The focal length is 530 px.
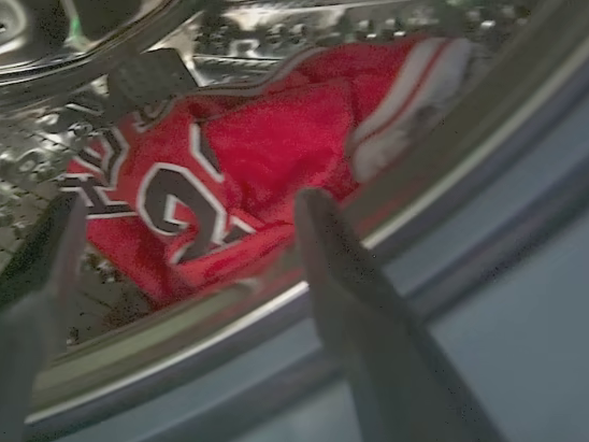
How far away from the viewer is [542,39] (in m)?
0.186

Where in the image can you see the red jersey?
[259, 134]

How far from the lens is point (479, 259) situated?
18.0cm

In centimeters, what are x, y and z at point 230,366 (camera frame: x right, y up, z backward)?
(-2.3, -5.1, -19.0)

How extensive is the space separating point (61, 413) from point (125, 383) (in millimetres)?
23

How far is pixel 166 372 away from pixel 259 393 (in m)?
0.033

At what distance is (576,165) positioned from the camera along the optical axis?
0.170 meters

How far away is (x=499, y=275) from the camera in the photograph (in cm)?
17.5

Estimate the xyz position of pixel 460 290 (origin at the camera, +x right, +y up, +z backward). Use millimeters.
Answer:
(51, -22, -180)

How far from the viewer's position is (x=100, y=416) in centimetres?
17.5

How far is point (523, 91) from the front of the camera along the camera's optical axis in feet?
0.605

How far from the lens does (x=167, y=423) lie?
0.581 ft

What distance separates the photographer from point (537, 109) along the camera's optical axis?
0.180m
